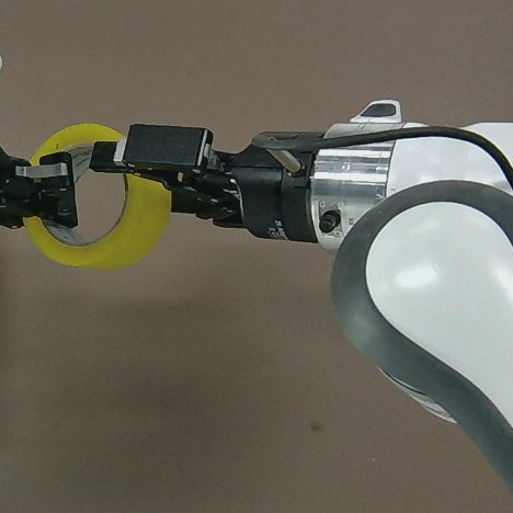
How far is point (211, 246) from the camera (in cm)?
85.1
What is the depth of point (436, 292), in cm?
32.3
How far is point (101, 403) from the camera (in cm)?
83.9
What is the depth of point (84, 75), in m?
0.876
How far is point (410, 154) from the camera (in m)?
0.442
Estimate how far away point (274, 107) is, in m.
0.870
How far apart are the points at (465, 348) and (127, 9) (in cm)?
67.8
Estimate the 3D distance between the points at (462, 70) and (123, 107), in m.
0.398
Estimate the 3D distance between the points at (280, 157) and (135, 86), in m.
0.429
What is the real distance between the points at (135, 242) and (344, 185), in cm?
18.1
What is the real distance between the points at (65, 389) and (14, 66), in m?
0.379
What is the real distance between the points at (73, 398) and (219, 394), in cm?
16.3
